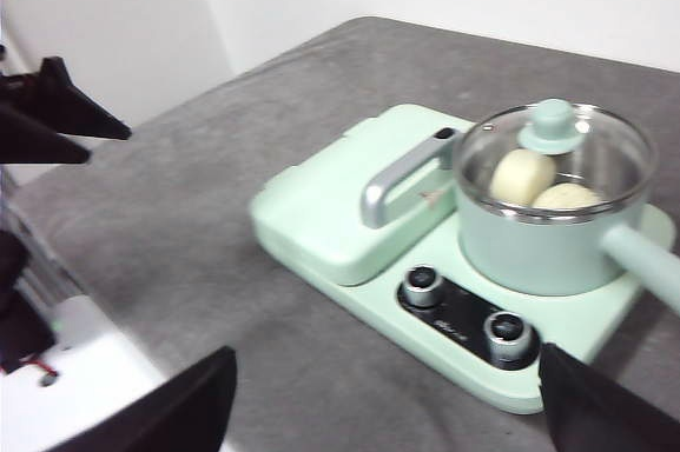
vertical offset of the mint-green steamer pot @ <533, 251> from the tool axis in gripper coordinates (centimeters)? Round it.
9 centimeters down

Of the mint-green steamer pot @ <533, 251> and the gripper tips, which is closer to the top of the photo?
the mint-green steamer pot @ <533, 251>

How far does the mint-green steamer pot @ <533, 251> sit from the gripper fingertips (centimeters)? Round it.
31 centimeters

